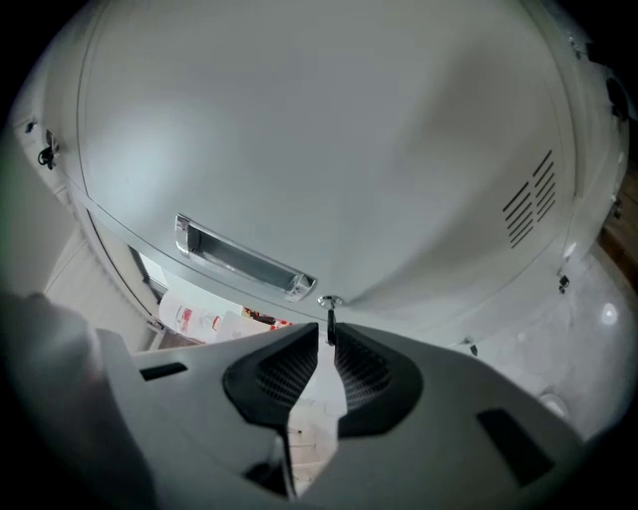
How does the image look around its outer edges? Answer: Dark and distorted, like a fisheye view.
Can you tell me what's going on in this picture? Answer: A gripper with black ridged finger pads is positioned in front of a pale panel that has a metal handle, a small lock-like fitting and a set of slotted vents.
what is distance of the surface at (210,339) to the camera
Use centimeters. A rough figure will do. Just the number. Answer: 84
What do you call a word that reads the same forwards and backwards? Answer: It is called a palindrome.
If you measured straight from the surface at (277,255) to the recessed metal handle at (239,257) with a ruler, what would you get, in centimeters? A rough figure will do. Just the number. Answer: 3
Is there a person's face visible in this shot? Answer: No, there is no face visible.
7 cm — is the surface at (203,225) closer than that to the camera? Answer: nope
